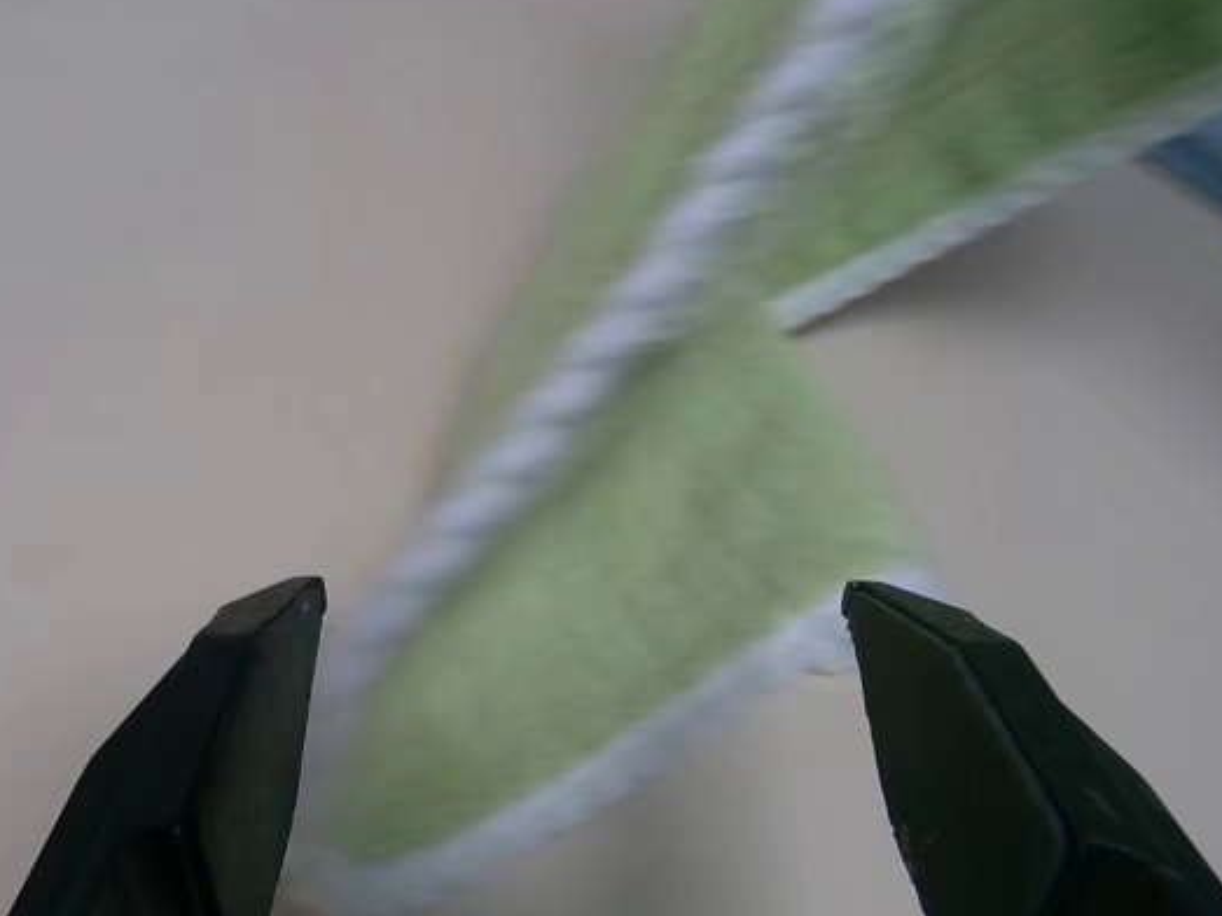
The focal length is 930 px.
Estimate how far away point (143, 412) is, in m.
0.218
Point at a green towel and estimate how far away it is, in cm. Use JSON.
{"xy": [568, 622], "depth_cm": 19.4}
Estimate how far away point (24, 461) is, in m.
0.206
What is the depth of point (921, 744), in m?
0.100
